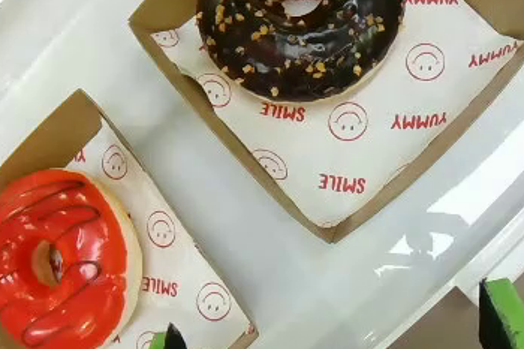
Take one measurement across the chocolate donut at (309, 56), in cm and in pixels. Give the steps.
True size ≈ 8.9 cm
Edge pixels: (198, 2), (401, 2)
Size in pixels = 401 - 198 = 203 px
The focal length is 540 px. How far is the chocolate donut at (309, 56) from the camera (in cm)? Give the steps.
Depth = focal length * true size / size in pixels = 540 * 8.9 / 203 = 23.7 cm
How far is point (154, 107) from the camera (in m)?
0.27
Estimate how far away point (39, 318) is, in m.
0.24
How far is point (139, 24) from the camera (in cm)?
24.9
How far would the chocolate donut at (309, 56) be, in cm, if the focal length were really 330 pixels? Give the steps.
Depth = focal length * true size / size in pixels = 330 * 8.9 / 203 = 14.5 cm
